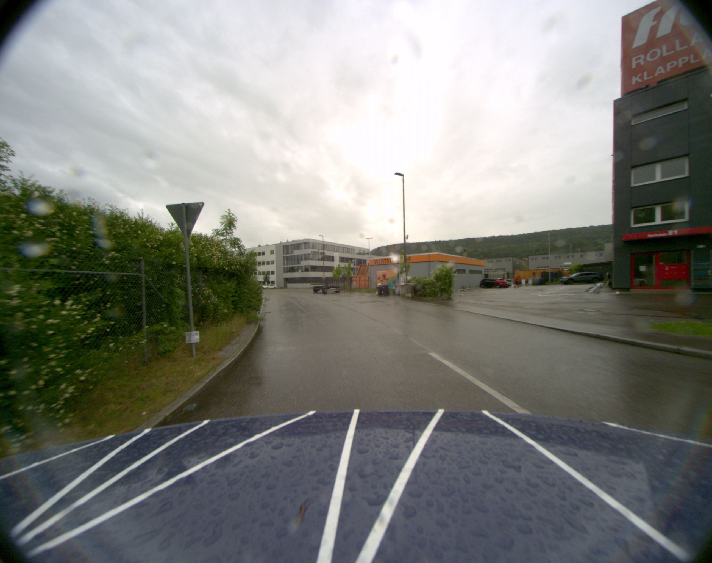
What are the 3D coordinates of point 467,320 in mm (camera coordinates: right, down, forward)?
(4153, 1379, 9445)

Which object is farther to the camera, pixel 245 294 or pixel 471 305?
pixel 471 305

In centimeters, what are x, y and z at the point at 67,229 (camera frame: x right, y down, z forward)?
(-436, -83, 376)

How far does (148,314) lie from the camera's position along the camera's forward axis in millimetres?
5405

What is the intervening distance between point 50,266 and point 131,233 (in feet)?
7.07

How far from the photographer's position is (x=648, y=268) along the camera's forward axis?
1850 cm

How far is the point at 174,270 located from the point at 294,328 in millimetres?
4705

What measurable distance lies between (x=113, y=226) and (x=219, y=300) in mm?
3977

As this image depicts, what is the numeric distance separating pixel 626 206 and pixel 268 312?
915 inches

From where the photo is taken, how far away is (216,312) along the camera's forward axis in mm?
7269

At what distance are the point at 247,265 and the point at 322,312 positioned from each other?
481 cm

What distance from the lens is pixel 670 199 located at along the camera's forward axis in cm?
1443

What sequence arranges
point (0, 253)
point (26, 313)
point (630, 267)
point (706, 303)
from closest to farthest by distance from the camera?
1. point (26, 313)
2. point (0, 253)
3. point (706, 303)
4. point (630, 267)

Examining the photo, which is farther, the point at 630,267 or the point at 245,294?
the point at 630,267

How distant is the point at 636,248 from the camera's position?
15381 mm

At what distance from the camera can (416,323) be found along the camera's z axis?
9.45 m

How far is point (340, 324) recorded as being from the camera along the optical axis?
9.97 m

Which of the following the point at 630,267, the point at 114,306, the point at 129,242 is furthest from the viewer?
the point at 630,267

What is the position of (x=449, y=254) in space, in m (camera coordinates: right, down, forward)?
(11.92, -3.80, 32.23)

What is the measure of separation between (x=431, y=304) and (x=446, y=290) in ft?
7.50

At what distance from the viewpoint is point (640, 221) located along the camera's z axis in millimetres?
18745

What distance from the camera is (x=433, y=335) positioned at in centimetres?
736

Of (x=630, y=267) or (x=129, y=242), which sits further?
(x=630, y=267)
